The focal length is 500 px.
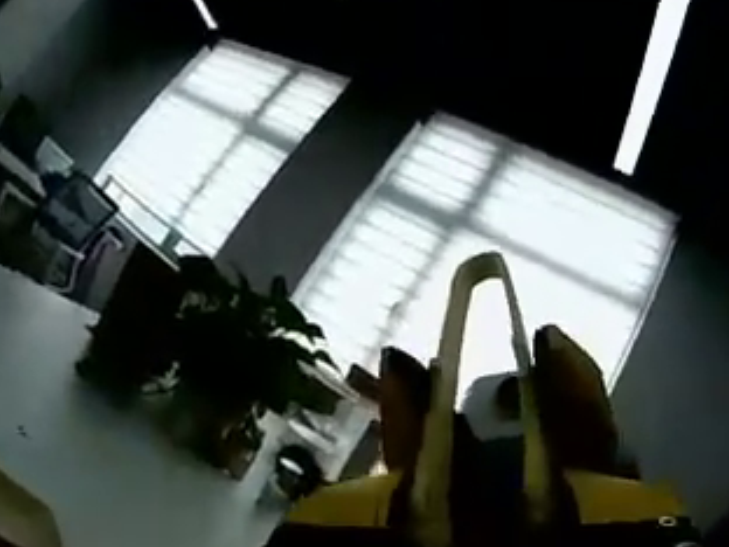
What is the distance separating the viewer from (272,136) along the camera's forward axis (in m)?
3.29

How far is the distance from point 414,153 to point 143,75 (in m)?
2.81

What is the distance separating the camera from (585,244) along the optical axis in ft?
8.03

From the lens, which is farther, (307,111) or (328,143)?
(307,111)

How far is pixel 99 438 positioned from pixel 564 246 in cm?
240.1

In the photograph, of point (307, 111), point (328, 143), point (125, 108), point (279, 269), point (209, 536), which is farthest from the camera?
point (125, 108)

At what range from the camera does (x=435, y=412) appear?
12.9 cm

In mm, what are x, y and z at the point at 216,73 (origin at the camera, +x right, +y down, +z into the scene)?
(-1307, -1604, 3737)

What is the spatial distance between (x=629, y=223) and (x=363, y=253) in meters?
1.51

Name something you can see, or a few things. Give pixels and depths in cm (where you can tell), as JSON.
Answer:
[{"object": "potted plant", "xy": [227, 347], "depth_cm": 87.8}, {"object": "white table", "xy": [75, 428]}]

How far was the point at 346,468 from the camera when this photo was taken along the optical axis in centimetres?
111.1

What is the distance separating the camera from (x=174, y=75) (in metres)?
3.85

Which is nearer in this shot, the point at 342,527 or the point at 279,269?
the point at 342,527

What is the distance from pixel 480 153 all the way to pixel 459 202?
14.09 inches

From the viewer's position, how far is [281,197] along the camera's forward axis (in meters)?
2.99

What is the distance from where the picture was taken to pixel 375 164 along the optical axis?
2.91 metres

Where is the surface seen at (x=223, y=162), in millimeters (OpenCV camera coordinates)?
(-1022, -755, 3317)

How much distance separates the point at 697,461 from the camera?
181.2 cm
